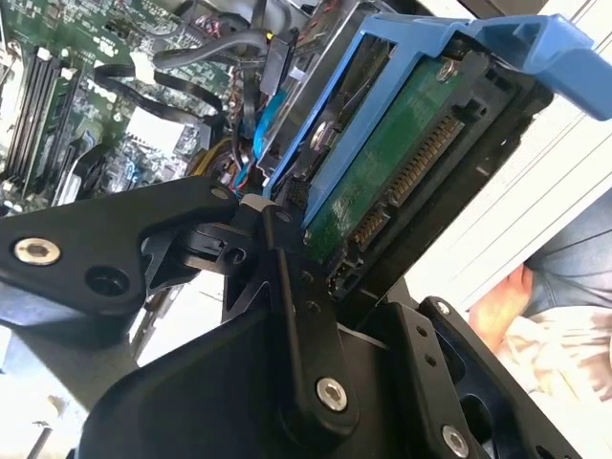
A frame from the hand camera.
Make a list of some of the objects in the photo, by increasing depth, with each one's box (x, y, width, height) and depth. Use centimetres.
black cable: [152, 30, 116, 39]; 14.8 cm
black cable: [94, 64, 131, 65]; 21.5 cm
black cable: [243, 0, 24, 139]; 24.1 cm
blue cable: [232, 91, 54, 97]; 26.5 cm
black cable: [231, 110, 13, 59]; 29.1 cm
black cable: [216, 12, 35, 20]; 30.7 cm
black cable: [203, 147, 29, 30]; 31.2 cm
green computer motherboard: [0, 0, 231, 209]; 31.5 cm

